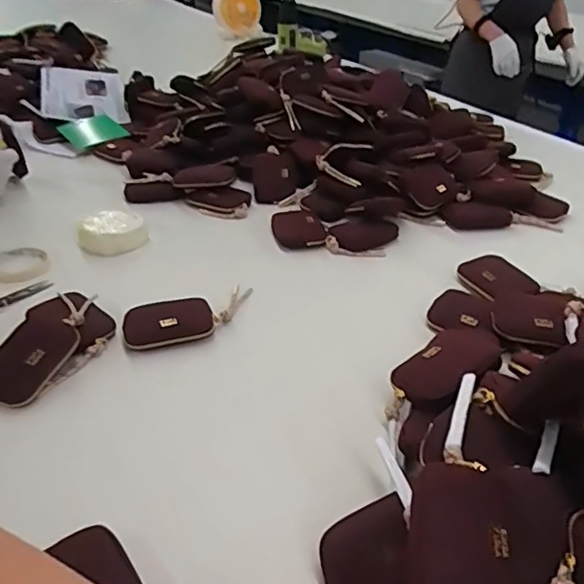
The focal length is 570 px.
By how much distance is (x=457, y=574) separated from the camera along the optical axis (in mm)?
414

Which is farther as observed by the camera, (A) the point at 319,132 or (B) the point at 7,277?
(A) the point at 319,132

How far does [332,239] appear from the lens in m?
0.971

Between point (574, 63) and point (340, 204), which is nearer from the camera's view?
point (340, 204)

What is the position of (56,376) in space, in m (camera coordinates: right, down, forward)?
(-0.286, 0.103, 0.688)

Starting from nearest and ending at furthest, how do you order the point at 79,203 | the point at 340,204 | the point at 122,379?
the point at 122,379
the point at 340,204
the point at 79,203

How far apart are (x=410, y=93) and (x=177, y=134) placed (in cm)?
54.4

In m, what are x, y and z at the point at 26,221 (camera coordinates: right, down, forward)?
(-0.469, -0.124, 1.003)

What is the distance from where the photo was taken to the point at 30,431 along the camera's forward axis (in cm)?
65.6

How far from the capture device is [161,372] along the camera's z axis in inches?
28.04

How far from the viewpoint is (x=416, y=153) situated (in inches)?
43.50

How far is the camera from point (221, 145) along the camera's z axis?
1.240 metres

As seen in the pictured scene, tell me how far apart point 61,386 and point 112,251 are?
313 mm

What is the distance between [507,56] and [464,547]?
2.120 m

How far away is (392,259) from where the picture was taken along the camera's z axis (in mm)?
957

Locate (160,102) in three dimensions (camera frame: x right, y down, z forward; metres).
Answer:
(-0.337, -0.486, 1.452)

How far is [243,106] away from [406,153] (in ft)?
1.396

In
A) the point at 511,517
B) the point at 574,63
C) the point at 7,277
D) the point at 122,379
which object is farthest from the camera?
the point at 574,63

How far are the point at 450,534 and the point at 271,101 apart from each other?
1056mm

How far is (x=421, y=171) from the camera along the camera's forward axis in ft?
3.572

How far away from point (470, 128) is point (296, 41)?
1042 mm

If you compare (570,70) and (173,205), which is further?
(570,70)

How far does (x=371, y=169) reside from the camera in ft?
3.569
